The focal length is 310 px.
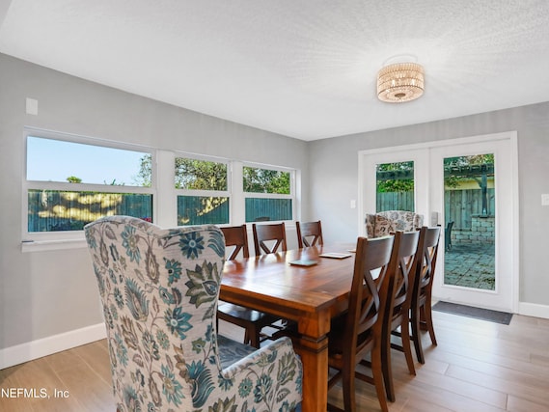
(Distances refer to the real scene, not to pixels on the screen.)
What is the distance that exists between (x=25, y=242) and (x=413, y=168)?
165 inches

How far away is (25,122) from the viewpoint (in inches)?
91.6

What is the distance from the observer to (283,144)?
4674mm

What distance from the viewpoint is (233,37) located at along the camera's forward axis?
1.98 m

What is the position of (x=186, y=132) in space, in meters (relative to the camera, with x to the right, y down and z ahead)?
(-0.96, -0.80, 3.40)

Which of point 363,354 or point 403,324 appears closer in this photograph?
point 363,354

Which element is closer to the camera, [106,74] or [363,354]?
[363,354]

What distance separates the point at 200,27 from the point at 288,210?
334 centimetres

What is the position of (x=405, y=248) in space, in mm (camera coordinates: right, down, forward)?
(706, 229, 1688)

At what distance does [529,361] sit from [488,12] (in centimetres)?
236

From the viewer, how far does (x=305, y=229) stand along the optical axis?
3.17 metres

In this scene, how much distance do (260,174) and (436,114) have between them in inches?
91.5

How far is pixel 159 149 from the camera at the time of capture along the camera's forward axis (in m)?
3.17

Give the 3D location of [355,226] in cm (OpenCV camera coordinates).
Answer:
(118, 30, 458)

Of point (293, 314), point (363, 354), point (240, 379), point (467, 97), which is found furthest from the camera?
point (467, 97)

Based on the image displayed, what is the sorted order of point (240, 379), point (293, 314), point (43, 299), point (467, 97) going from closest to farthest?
point (240, 379), point (293, 314), point (43, 299), point (467, 97)

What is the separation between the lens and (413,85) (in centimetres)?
220

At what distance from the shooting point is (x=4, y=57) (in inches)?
87.6

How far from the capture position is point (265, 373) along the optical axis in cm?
114

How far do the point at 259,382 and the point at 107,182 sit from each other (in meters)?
2.42

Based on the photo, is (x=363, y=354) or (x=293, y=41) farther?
(x=293, y=41)

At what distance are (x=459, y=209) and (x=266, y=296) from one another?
11.0ft

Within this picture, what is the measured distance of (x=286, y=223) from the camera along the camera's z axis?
15.7 ft
